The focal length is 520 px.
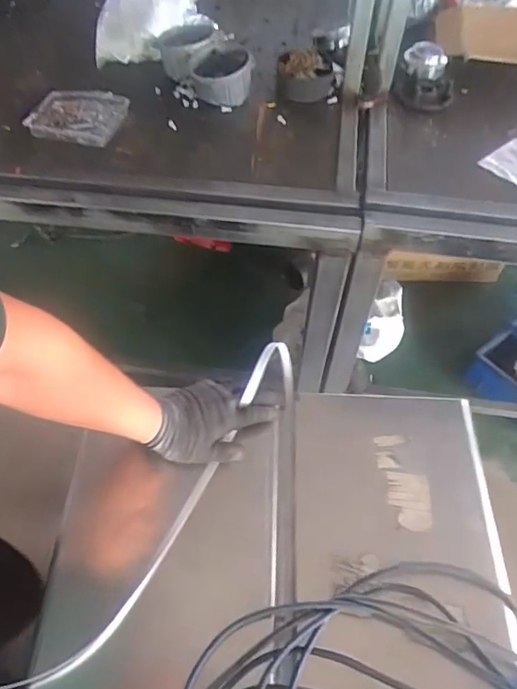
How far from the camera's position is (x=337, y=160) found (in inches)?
39.16

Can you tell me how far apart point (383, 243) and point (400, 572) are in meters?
0.54

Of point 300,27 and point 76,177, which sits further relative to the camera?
point 300,27

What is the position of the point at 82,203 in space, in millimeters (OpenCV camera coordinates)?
(-313, -251, 929)

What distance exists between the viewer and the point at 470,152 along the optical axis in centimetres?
102.8

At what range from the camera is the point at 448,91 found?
3.617 ft

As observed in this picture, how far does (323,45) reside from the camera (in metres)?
1.19

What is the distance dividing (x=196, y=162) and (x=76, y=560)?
0.73 metres

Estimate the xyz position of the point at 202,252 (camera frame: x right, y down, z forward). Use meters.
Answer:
(-0.204, -0.334, 1.901)

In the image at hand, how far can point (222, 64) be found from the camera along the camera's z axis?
1.09 meters

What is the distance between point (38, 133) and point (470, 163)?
84.0 cm

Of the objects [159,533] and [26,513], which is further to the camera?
[26,513]

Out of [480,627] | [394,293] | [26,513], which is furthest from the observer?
[394,293]

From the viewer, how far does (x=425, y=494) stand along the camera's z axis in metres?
0.69

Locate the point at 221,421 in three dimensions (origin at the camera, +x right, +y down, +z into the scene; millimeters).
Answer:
(-50, 104, 712)

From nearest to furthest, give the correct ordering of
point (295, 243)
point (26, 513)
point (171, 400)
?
point (171, 400) < point (295, 243) < point (26, 513)

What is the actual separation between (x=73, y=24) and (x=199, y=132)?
602 mm

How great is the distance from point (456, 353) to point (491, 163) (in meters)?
0.70

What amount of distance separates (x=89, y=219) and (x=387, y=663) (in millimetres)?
828

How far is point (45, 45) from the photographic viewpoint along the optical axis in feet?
4.28

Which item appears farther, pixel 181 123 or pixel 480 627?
pixel 181 123

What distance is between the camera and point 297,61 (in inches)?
42.42

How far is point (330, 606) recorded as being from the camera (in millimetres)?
595
